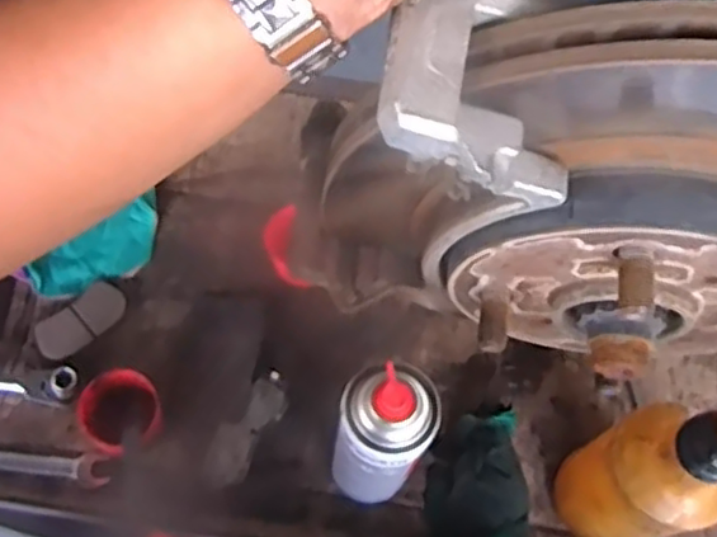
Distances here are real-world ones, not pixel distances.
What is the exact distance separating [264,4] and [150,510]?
0.548 metres

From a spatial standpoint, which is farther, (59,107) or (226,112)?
(226,112)

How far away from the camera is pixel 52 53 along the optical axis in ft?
0.754

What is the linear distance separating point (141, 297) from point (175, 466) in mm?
171

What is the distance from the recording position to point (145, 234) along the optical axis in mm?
792

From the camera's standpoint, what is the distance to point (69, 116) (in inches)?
9.34

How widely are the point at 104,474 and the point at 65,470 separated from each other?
3.3cm

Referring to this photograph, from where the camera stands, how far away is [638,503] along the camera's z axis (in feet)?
1.862

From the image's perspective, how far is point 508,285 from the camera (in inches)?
13.28

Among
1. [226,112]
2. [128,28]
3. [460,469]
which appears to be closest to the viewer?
[128,28]

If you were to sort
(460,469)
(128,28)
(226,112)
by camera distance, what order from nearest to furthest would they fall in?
(128,28) < (226,112) < (460,469)

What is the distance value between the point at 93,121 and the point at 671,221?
19.0 cm

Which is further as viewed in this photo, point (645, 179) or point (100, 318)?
point (100, 318)

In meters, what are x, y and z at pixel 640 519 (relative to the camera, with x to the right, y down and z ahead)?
(0.196, 0.175, 0.585)

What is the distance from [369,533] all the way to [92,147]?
519 millimetres

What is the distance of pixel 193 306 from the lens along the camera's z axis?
76.9 centimetres

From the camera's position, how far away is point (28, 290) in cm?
76.6

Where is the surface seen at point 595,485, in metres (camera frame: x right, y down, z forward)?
(0.174, 0.160, 0.615)

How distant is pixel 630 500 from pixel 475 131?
16.12 inches

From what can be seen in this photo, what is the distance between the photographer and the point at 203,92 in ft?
0.800

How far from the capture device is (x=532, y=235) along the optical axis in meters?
0.296

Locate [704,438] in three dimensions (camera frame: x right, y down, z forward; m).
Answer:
(0.210, 0.103, 0.512)
